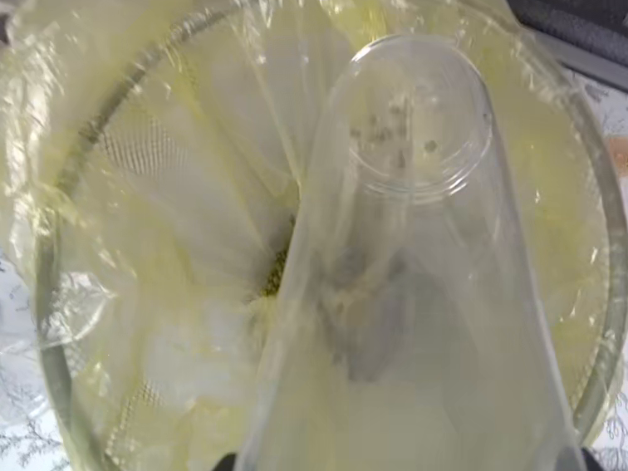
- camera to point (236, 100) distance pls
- That's 10.4 inches.
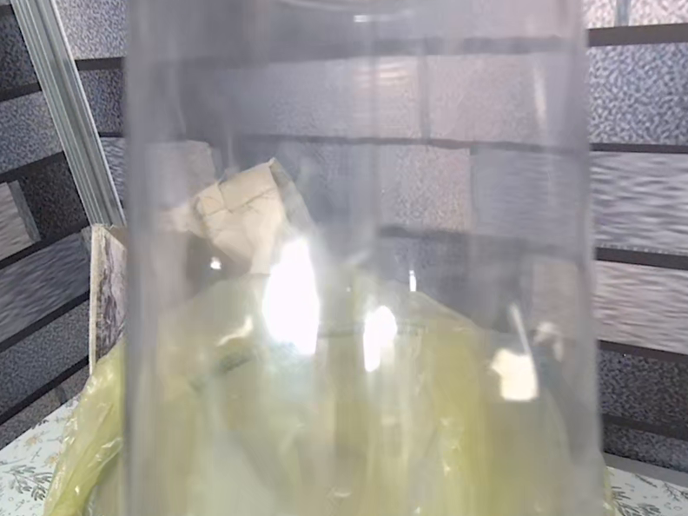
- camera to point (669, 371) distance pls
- That's 22.5 inches.
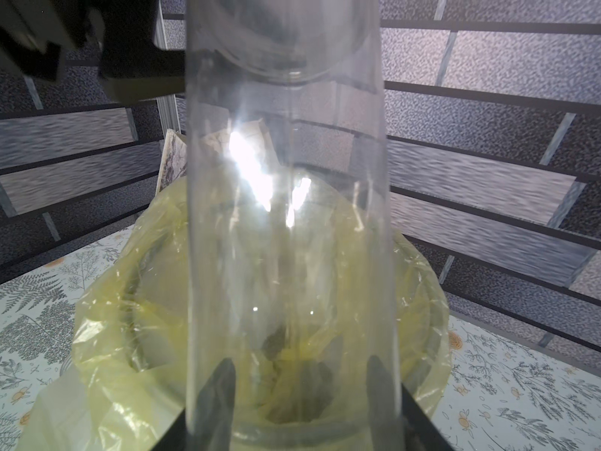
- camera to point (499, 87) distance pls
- That's 15.8 inches.
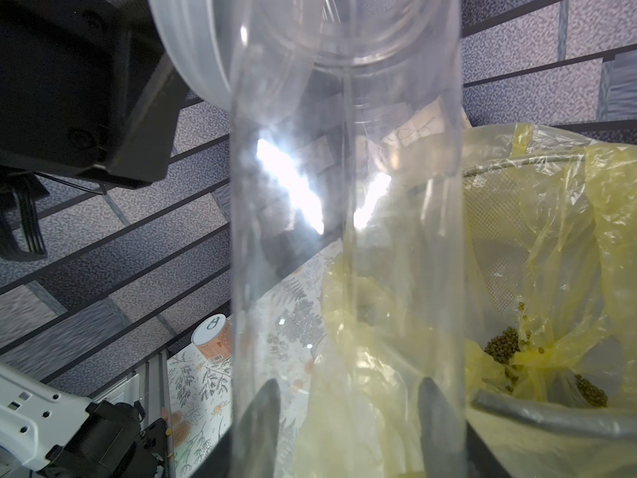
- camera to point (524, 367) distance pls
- That's 10.2 inches.
